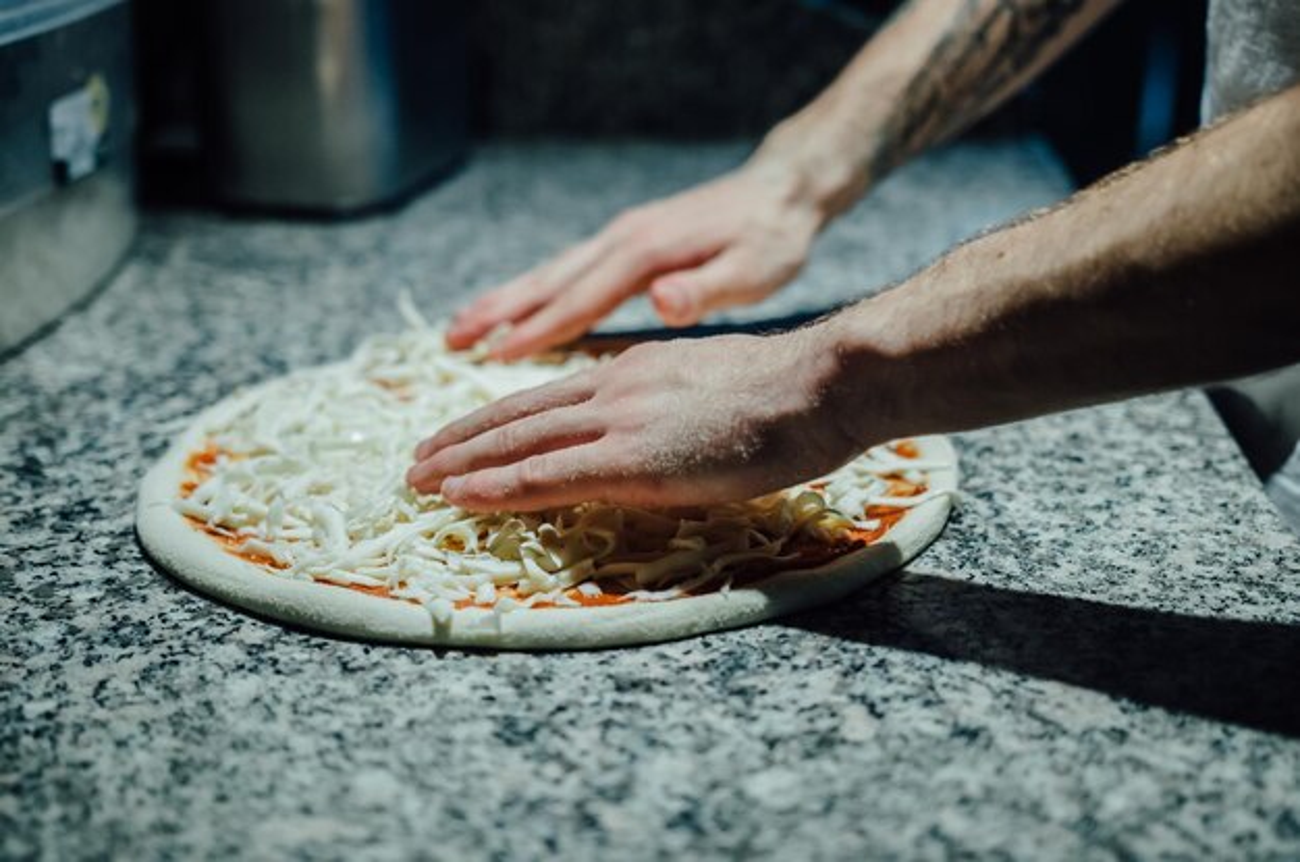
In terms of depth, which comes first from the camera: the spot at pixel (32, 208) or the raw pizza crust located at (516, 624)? the raw pizza crust located at (516, 624)
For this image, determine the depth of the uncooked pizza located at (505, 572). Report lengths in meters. 0.860 meters
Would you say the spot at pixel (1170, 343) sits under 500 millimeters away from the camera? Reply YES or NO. NO
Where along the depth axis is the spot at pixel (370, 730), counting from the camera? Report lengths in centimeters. 78.5 centimeters
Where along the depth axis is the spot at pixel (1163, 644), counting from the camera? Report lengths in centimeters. 82.8 centimeters
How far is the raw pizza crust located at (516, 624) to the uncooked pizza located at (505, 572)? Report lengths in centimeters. 3.7 centimeters
